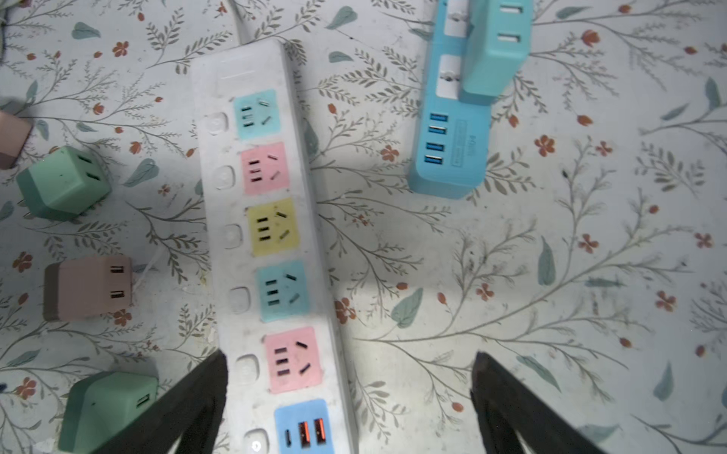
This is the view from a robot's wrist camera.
Question: To get the teal adapter at 495,51 farther from the gripper, should someone slide it right or left in the camera image?
Answer: Right.

Question: Would the teal adapter at 495,51 have to move leftward in the image to sit directly above or below the white power strip at 271,235?
Answer: Yes.

